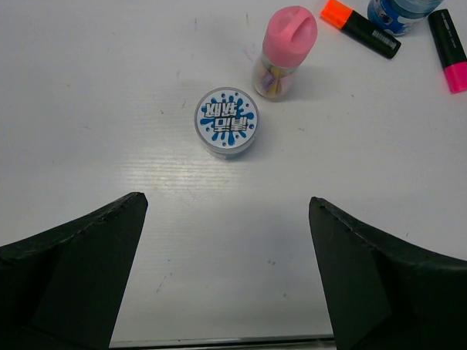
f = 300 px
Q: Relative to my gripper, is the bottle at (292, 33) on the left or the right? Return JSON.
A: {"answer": "right"}
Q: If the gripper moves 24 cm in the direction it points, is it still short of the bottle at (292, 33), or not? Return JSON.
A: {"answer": false}
